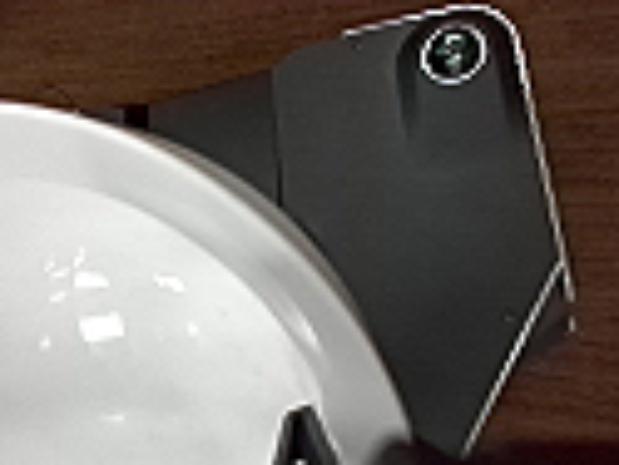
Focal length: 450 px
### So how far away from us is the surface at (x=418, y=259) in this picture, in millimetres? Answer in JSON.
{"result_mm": 392}

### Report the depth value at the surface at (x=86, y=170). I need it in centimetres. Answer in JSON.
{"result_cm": 13.8}

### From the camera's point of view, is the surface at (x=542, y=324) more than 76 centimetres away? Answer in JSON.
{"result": false}

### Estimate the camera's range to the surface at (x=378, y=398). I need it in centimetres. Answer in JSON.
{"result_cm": 14.5}

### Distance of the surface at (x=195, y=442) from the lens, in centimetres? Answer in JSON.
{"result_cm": 15.7}

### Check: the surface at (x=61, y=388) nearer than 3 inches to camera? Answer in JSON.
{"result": false}

